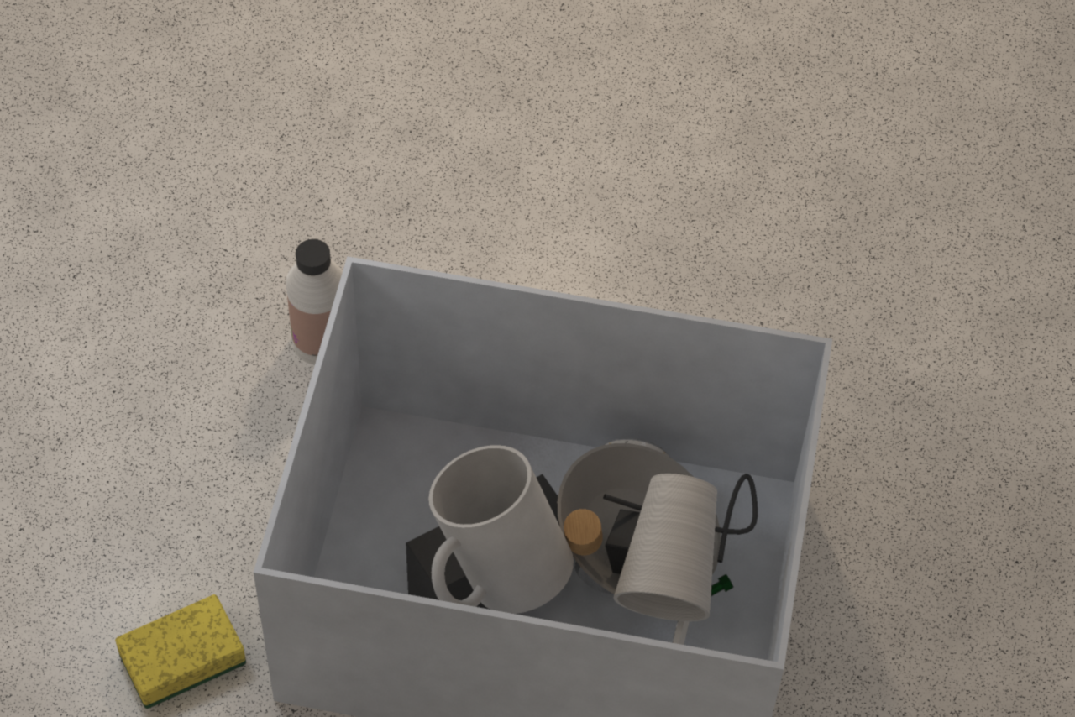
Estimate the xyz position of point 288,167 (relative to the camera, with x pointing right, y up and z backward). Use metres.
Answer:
(-0.239, 0.183, -2.236)

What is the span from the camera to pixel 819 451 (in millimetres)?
2070

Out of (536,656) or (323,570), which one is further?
(323,570)

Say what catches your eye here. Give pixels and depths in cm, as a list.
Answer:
- bottle (311, 296): 202.6 cm
- sponge (180, 651): 191.4 cm

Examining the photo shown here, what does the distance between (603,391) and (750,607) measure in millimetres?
222

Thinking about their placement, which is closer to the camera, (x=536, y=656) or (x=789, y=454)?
(x=536, y=656)

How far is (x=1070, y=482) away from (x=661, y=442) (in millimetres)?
365

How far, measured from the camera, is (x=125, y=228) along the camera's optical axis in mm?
2190

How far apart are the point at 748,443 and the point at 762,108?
42.6 centimetres

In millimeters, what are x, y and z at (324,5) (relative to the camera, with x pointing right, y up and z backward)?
(-215, 357, -2353)

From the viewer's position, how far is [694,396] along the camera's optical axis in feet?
6.456

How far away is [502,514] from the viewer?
5.805 feet

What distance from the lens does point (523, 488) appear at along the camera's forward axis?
1850 mm

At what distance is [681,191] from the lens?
2.231m

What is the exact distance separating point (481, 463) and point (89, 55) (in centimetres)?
72.7

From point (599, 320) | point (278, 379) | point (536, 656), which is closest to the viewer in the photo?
point (536, 656)

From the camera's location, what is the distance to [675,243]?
7.203ft

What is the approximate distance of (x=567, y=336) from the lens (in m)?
1.930
